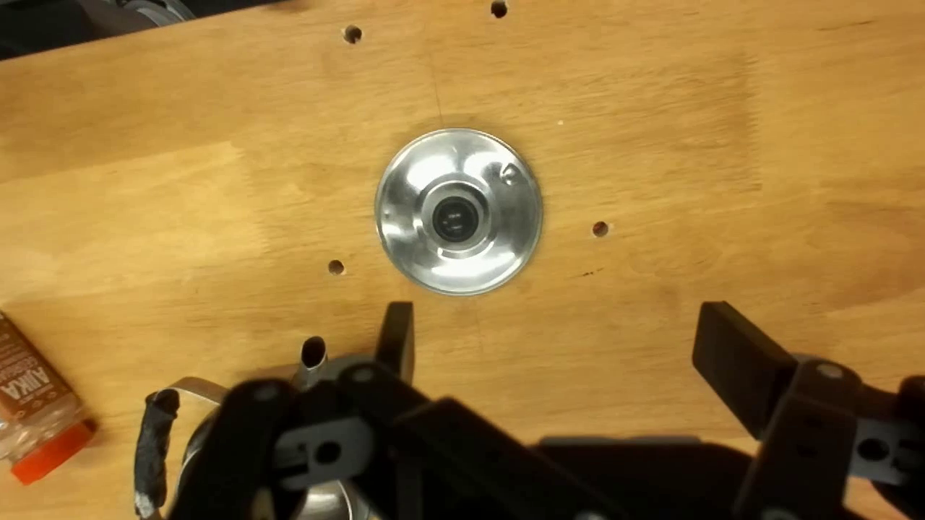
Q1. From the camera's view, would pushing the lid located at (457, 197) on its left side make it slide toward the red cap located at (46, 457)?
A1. no

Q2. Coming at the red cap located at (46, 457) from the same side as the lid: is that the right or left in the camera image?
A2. right

